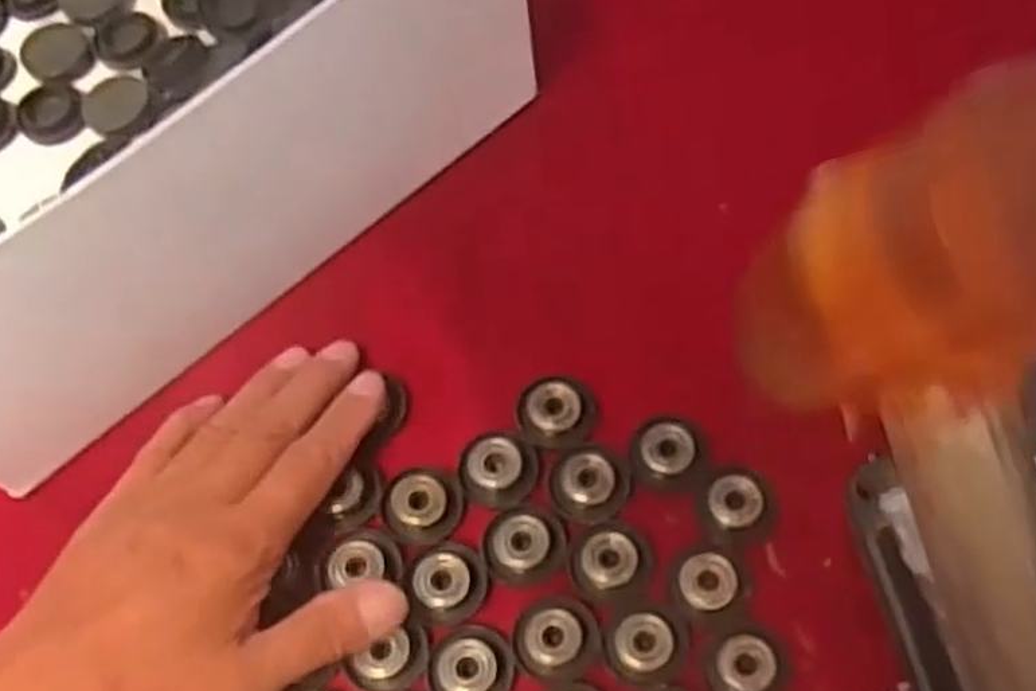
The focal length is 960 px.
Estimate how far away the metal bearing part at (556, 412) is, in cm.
39.7
